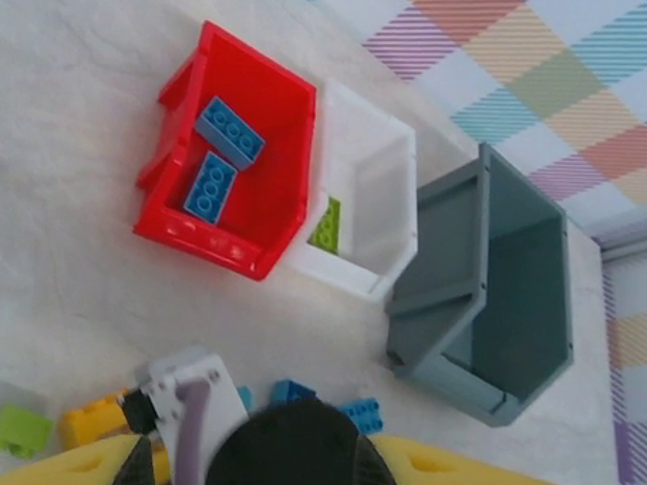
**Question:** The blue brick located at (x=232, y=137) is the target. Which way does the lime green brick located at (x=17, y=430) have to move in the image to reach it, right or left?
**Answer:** Right

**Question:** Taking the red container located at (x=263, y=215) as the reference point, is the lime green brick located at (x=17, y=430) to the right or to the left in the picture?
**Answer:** Left

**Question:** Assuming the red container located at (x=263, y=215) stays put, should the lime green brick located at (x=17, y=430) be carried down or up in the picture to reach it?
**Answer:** Up

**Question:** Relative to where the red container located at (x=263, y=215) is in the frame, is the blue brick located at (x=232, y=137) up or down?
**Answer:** Up

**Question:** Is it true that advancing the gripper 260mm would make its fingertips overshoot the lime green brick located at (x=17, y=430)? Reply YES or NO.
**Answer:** YES

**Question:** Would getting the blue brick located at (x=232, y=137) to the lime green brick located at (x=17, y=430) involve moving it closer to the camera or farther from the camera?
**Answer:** Closer

